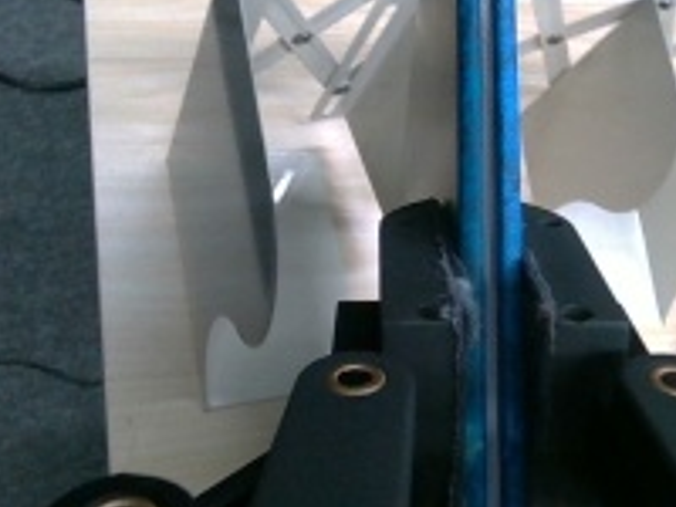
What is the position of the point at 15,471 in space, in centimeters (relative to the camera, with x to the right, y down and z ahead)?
(-37.6, 25.5, 91.3)

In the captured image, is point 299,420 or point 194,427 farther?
point 194,427

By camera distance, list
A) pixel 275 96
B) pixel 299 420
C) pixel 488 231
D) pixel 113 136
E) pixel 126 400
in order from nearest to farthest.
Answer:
pixel 299 420
pixel 488 231
pixel 126 400
pixel 113 136
pixel 275 96

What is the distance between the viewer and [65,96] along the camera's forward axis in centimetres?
109.0

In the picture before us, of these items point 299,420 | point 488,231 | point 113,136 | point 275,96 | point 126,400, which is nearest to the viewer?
point 299,420

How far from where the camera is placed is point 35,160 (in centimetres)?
104.5

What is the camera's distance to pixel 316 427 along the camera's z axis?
0.214ft

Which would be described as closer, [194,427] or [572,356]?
[572,356]

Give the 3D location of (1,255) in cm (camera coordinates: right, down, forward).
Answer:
(-43.1, 0.1, 99.0)

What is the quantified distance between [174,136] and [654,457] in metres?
0.35

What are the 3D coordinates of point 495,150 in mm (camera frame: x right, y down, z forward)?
(20, -13, 92)

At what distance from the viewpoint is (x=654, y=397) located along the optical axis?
6.7 cm

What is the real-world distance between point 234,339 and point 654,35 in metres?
0.26

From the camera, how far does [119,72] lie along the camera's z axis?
16.10 inches

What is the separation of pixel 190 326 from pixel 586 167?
229 millimetres

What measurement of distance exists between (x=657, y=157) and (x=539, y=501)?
12.05 inches

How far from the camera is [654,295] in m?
0.48

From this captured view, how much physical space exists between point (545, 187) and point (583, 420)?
1.242 feet

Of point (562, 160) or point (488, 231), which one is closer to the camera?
point (488, 231)

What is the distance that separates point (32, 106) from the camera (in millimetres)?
1069

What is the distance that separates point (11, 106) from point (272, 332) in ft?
2.73

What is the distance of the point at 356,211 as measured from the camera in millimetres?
429

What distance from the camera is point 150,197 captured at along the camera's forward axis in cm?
39.0
